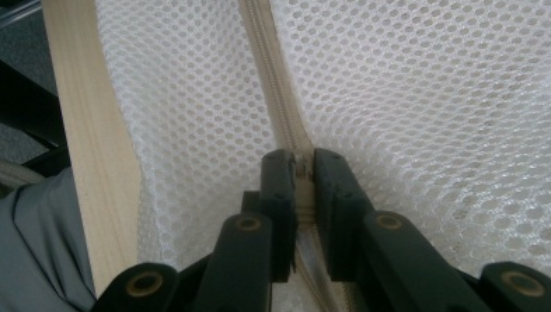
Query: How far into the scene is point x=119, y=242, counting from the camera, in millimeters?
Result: 130 millimeters.
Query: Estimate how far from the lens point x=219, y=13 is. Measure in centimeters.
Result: 12.6 centimeters.
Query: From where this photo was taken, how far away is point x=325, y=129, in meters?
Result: 0.100 meters.
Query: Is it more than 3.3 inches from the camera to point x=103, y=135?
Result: Yes.
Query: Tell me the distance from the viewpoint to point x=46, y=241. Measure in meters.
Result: 0.196 meters.
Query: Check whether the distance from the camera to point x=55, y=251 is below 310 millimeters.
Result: Yes.
